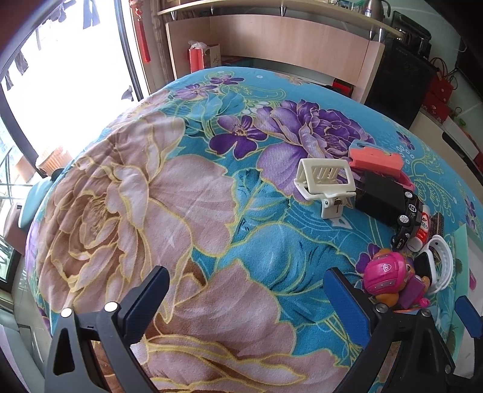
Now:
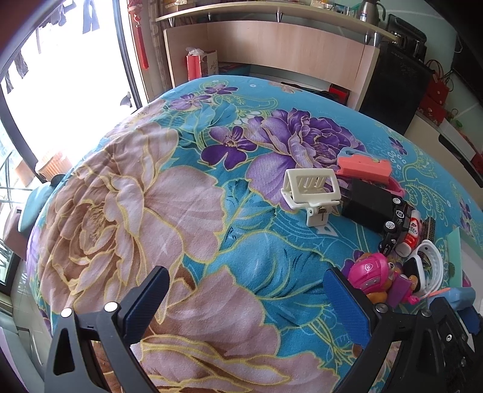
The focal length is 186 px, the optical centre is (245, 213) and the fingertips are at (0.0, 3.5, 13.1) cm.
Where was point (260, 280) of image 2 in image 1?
[276, 274]
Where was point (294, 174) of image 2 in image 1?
[309, 164]
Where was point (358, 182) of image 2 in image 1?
[371, 174]
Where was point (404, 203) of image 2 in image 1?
[416, 198]
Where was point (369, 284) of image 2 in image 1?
[384, 285]
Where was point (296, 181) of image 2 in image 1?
[311, 171]
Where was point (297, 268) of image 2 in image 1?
[313, 261]
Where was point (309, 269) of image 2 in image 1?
[325, 263]
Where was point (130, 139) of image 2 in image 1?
[133, 128]
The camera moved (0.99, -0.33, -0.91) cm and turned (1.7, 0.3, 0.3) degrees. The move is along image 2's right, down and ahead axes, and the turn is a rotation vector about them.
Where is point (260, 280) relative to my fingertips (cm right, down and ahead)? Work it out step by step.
Match in image 1: (276, 274)
Lens distortion: small
Without the rotation = (276, 274) rotated by (-1.7, -0.3, -0.3) degrees = (276, 280)
Parallax in x = 276 - 260 = 16 px
Pixels from centre = 276 - 245 = 31 px
Depth = (focal length * move right - pixels from centre * move ahead) / parallax = (186 * 0.99 - 31 * (-0.91)) / 16 = (184.14 - (-28.21)) / 16 = 212.35 / 16 = 13.3 cm
Right of the camera ≈ 1.2 cm
Down from the camera ≈ 5.0 cm
Offset = (right, down, depth) - fingertips = (1.2, 5.0, 13.3) - (0.0, 3.5, 13.1) = (1.2, 1.5, 0.2) cm
Between the fingers? maybe
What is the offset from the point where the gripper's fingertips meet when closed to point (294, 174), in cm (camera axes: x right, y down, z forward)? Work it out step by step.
Match in image 1: (309, 164)
Lens distortion: too large to triangulate
Estimated depth ≈ 16.0 cm
Right of the camera ≈ 4.4 cm
Down from the camera ≈ -3.5 cm
Offset = (right, down, depth) - fingertips = (4.4, -3.5, 16.0) - (0.0, 3.5, 13.1) = (4.4, -7.0, 2.9) cm
Between the fingers? no
